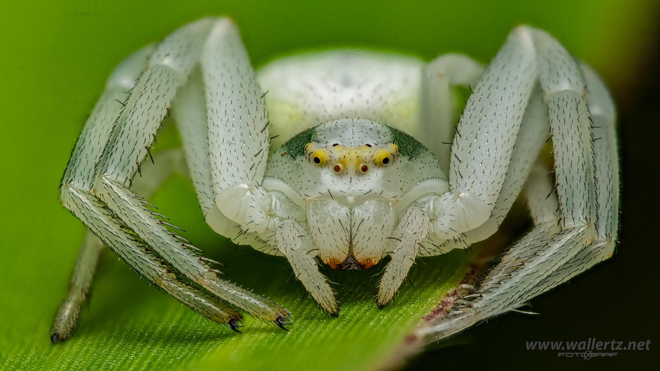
**Question:** What's the depth of point column 410, row 120 in this frame? (Unit: inches)
**Answer:** 0.8 inches

**Question:** The white crab spider — depth? (Unit: inches)
**Answer:** 0.6 inches

**Question:** Camera-to-point column 45, row 282 range? (Unit: inches)
**Answer:** 0.6 inches

**Question:** How far away does point column 51, row 115 sit from the point where this was shot? (Unit: inches)
**Answer:** 0.7 inches

